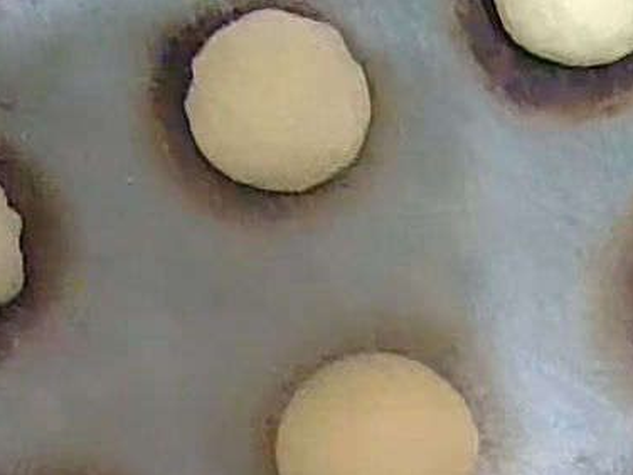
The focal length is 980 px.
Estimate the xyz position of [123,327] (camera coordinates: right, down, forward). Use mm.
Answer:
(-62, 29, 320)

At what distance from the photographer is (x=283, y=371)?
323 millimetres

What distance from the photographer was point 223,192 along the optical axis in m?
0.33

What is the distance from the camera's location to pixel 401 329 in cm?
32.6

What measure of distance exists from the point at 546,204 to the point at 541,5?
0.07 metres

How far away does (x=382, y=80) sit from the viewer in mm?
339

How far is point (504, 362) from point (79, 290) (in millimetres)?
141

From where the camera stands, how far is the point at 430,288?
0.33 metres

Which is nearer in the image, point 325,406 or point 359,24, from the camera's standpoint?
point 325,406

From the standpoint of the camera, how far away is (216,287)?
325 millimetres

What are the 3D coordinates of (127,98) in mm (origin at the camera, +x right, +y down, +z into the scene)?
(-65, -47, 334)

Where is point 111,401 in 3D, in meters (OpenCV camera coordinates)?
(-0.065, 0.052, 0.315)

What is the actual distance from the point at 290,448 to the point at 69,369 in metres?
0.07

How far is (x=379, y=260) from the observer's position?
1.084ft

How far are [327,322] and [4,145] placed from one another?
0.12 meters

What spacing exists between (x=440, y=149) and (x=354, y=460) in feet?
0.36

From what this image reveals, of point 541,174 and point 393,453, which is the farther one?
point 541,174

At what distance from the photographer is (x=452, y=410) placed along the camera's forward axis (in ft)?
1.00

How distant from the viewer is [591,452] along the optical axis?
12.43 inches

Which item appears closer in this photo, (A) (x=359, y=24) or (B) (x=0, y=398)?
(B) (x=0, y=398)

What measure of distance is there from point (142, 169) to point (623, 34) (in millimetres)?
166
